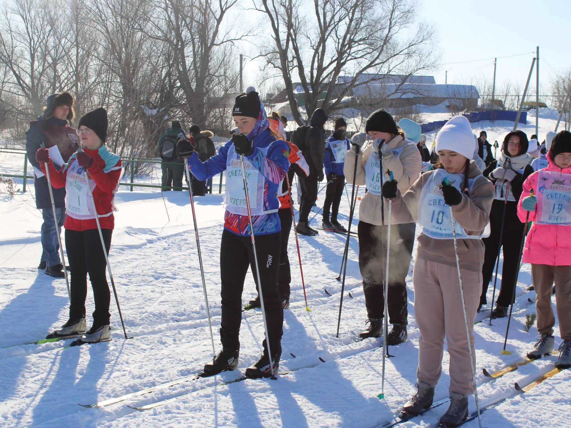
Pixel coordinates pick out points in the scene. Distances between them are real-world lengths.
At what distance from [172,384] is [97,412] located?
1.74ft

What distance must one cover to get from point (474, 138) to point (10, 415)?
303cm

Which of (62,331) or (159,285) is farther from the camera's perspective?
(159,285)

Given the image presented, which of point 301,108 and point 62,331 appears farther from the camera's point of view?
point 301,108

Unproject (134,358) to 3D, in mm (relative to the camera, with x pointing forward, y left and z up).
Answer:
(3506, 1083, -1040)

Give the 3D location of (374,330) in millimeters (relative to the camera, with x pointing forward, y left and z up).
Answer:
(4185, -757, -995)

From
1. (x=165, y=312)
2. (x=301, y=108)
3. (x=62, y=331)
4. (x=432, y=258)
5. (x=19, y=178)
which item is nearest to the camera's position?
(x=432, y=258)

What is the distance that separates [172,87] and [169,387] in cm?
1946

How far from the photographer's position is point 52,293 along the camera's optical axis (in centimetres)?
468

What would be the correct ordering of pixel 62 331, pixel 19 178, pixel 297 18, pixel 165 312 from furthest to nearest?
pixel 297 18, pixel 19 178, pixel 165 312, pixel 62 331

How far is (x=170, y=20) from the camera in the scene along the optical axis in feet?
76.2

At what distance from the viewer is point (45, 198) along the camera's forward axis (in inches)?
197

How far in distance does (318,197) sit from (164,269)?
291 inches

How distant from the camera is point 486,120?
40.1 metres

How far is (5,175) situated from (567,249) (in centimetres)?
1164

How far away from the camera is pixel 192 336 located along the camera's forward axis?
400 centimetres

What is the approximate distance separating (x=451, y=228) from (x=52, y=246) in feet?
13.5

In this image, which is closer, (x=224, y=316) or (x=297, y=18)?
(x=224, y=316)

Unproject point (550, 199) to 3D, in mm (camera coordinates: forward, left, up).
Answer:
(4008, -2147, 121)

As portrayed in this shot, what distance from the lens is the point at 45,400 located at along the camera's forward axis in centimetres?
285

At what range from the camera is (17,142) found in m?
20.6

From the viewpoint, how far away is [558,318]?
4.01 metres

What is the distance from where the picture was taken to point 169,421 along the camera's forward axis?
2691 mm
